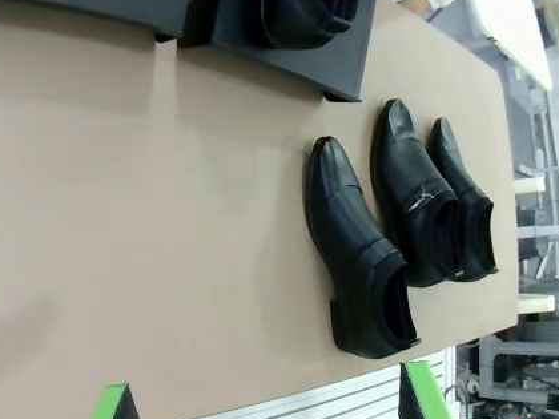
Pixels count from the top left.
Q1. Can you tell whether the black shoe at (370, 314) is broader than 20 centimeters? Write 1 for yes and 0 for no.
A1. 0

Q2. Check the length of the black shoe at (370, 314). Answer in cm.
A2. Around 26.7 centimeters.

